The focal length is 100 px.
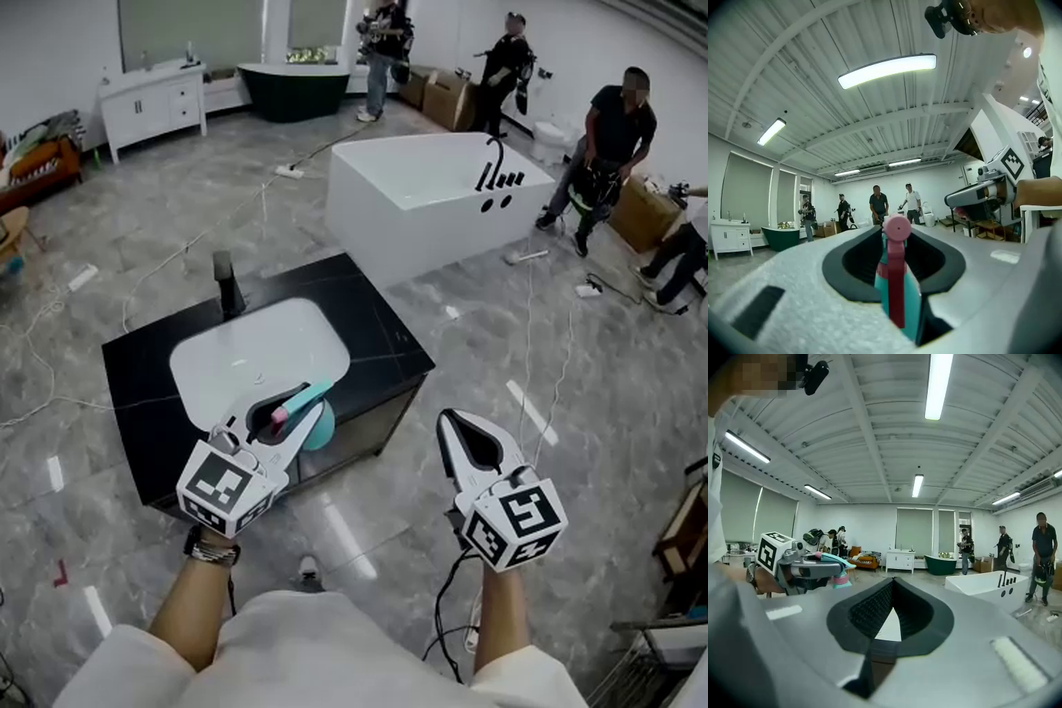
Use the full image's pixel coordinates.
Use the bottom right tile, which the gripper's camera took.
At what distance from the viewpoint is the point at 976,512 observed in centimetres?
371.7

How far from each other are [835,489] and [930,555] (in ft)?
14.724

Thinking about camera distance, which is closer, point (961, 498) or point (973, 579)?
point (973, 579)

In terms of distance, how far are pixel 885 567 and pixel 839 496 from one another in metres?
3.356

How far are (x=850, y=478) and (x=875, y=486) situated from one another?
85.2cm

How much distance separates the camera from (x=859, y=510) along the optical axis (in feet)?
15.356

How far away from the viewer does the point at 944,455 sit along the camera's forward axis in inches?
63.95

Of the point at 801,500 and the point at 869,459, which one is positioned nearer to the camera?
the point at 869,459

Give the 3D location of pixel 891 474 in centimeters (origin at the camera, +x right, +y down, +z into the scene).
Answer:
(15.5, -151.6, 256.0)

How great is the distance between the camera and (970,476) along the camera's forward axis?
2053 millimetres

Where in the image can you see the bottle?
(830, 560)

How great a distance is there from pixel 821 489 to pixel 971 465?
4.759 meters

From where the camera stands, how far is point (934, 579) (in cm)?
288.6

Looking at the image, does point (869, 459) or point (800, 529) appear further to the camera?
point (800, 529)

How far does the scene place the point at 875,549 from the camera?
14.460 feet

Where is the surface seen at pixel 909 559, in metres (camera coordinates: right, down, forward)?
(0.841, 1.032, 3.601)

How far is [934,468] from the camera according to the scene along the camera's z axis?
209.8 cm

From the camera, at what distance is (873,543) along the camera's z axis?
444.0 cm
